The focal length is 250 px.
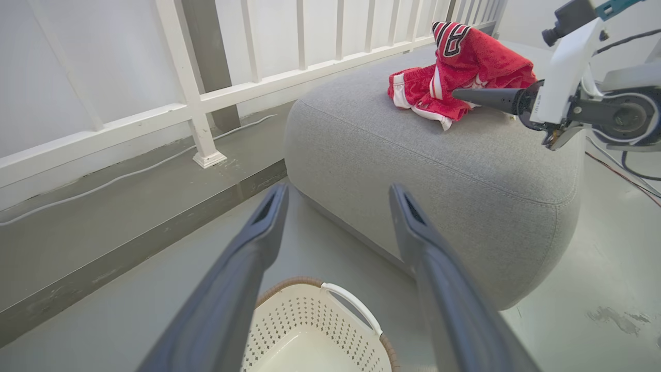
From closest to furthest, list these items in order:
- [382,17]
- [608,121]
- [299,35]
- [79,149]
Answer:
[608,121]
[79,149]
[299,35]
[382,17]

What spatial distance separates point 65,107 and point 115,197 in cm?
26.1

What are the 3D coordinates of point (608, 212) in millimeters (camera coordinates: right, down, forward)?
(850, 103, 728)

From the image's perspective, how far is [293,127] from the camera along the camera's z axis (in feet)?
1.72

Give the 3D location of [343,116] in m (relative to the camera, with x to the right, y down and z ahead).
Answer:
(0.023, -0.113, 0.454)

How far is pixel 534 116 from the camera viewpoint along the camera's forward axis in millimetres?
214

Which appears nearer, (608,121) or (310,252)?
(608,121)

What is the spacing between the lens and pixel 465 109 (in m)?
0.38

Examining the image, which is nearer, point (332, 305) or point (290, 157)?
point (332, 305)

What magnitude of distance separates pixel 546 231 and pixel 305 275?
1.414ft

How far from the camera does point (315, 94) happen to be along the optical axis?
1.678ft

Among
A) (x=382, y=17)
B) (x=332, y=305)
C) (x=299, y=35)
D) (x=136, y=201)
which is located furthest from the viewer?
(x=382, y=17)

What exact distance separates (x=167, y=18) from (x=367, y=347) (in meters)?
0.72

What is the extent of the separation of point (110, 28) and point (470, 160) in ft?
2.83

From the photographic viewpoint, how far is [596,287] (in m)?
0.54

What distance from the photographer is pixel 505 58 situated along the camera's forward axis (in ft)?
1.04

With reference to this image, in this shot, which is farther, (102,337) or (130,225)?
(130,225)

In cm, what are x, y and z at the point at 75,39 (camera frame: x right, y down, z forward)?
(-60.6, -33.3, 55.5)

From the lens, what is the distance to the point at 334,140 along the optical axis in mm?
455

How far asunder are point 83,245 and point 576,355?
39.14 inches

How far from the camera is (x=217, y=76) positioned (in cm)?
81.5

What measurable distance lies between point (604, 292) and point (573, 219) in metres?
0.42

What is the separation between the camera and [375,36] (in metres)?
1.19
